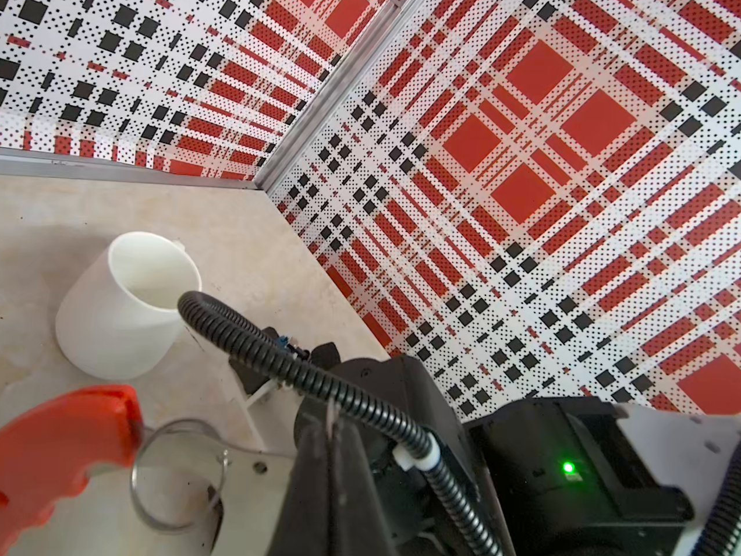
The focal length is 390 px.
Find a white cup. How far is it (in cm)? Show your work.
Location: (120, 324)
Edges: (84, 272), (174, 339)
Span in the image = sqrt((174 - 84)**2 + (339 - 272)**2) = 112 px
True span ~ 8.5 cm
Distance from the camera = focal length * true span / span in the image = 390 * 8.5 / 112 = 29.6 cm
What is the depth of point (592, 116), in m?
0.60
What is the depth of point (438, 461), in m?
0.16
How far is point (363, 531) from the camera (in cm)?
6.3
